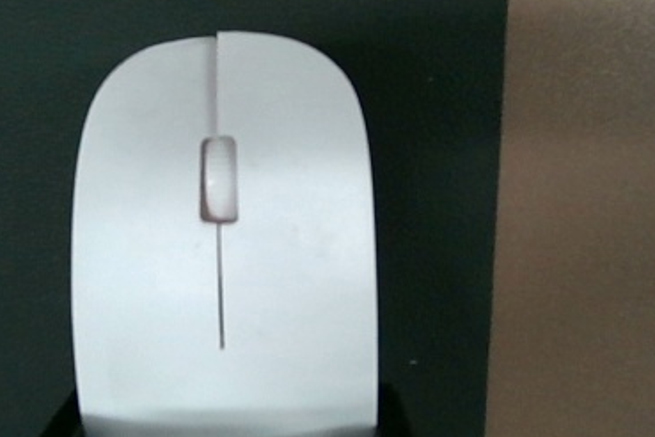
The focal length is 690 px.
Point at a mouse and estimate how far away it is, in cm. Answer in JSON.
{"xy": [224, 221], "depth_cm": 12.4}
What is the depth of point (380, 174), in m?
0.176
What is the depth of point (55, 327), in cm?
18.9
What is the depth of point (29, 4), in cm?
17.4
